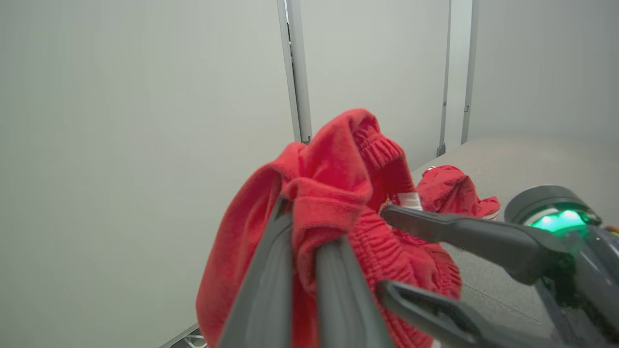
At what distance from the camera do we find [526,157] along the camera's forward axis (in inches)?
31.01

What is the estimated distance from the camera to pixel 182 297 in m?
0.631

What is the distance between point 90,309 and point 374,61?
114.6 centimetres

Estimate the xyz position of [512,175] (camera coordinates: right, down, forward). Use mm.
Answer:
(584, 25, 665)

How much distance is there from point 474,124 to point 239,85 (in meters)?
1.271

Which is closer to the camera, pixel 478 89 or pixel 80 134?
pixel 80 134

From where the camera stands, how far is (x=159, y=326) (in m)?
0.605

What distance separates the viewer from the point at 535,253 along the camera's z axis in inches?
3.88

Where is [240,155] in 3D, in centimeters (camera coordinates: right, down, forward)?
(-19.5, -3.3, 66.3)

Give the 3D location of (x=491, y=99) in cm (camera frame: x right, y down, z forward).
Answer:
(92.2, -34.2, 117.3)

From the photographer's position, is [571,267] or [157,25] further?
[157,25]

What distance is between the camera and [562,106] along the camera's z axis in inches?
37.63

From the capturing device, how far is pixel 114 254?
51.2 cm

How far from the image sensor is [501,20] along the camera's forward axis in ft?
3.420

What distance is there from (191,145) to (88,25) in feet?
0.961

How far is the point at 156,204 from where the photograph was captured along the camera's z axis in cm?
54.9

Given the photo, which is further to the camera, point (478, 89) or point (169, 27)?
point (478, 89)

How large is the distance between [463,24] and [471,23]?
0.133ft

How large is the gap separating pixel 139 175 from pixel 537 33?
5.026 feet

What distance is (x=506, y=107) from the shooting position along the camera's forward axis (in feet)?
3.691

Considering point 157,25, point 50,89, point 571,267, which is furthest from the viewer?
point 157,25

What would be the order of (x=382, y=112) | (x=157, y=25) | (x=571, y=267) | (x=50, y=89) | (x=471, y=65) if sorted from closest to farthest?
(x=571, y=267), (x=50, y=89), (x=157, y=25), (x=382, y=112), (x=471, y=65)

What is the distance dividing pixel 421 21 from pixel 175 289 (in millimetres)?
1442
